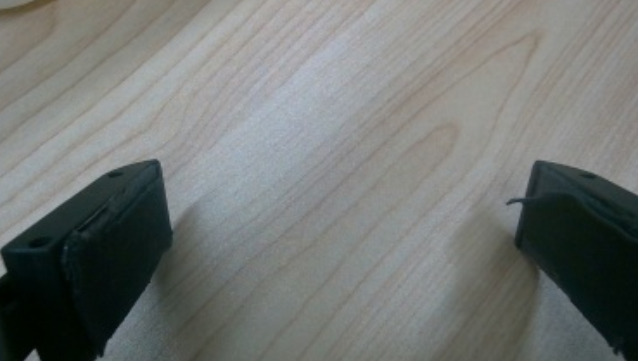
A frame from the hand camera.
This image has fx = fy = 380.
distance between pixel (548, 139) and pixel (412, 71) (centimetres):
4.5
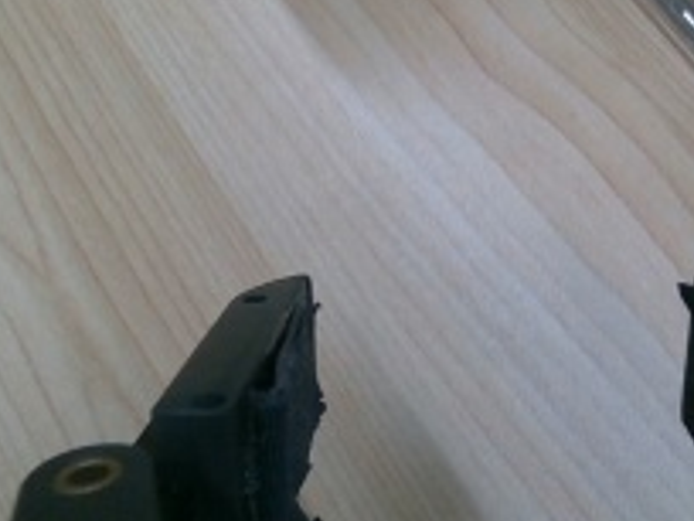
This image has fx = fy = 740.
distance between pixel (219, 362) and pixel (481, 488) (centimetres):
8.3
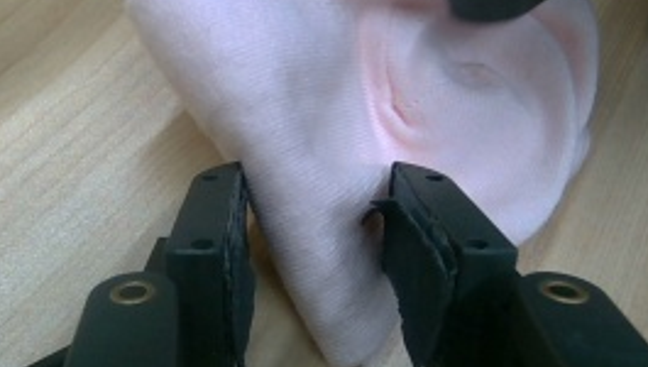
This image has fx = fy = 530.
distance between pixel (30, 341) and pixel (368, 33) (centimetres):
8.8
